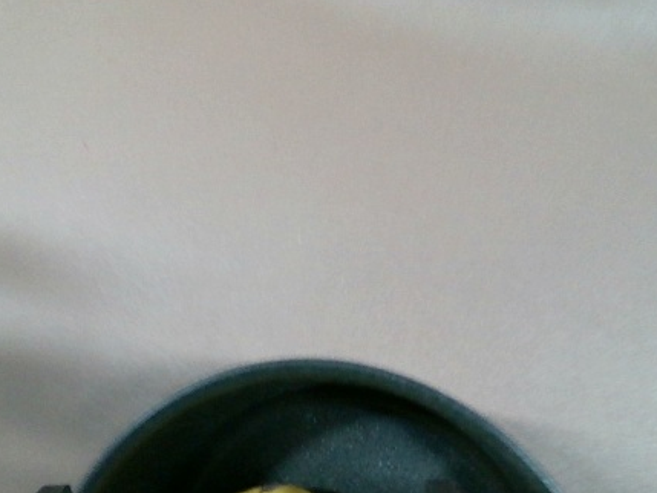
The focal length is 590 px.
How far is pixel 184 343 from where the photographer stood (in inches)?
10.85

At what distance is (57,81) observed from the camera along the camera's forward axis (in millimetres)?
325

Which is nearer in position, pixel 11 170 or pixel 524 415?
pixel 524 415

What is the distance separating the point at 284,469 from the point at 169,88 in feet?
0.660

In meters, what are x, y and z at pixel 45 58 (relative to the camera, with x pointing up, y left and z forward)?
(0.106, 0.161, 0.330)

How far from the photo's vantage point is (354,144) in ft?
0.950

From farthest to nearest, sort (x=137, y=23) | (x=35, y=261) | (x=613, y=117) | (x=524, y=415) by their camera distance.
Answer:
(x=137, y=23) > (x=35, y=261) > (x=613, y=117) > (x=524, y=415)

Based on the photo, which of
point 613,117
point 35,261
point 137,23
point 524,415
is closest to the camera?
point 524,415

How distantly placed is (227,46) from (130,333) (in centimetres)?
15.6

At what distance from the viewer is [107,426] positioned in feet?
0.889

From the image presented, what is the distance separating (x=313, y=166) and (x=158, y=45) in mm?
114

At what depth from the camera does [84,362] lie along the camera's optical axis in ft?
0.921

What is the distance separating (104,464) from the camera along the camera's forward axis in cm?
18.3

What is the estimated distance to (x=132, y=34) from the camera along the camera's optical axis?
325 millimetres

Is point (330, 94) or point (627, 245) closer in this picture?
point (627, 245)

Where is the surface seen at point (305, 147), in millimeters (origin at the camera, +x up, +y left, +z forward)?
(48, 12, 293)

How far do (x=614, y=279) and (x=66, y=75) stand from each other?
0.970 feet

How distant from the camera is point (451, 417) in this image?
23.4 cm

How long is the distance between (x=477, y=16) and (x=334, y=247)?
0.133 meters

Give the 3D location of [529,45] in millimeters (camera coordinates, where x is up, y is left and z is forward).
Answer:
(95, -94, 290)

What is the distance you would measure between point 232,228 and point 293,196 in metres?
0.034

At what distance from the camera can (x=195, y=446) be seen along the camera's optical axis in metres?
0.236

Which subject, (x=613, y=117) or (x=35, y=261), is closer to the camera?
(x=613, y=117)
